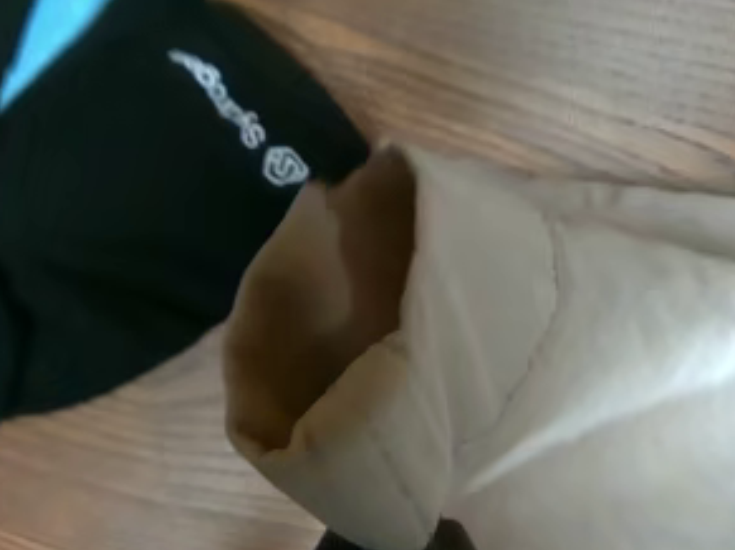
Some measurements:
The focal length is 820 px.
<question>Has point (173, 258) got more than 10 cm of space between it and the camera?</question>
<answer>Yes</answer>
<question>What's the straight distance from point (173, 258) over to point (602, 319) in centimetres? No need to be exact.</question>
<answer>18 cm</answer>
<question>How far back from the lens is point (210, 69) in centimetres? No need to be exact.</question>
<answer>32 cm</answer>
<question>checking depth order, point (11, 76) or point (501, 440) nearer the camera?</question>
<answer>Point (501, 440)</answer>
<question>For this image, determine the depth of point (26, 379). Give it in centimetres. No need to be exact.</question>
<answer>38 cm</answer>
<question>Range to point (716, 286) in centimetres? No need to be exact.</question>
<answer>30 cm</answer>
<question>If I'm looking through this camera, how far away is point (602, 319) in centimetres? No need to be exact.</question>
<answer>29 cm</answer>
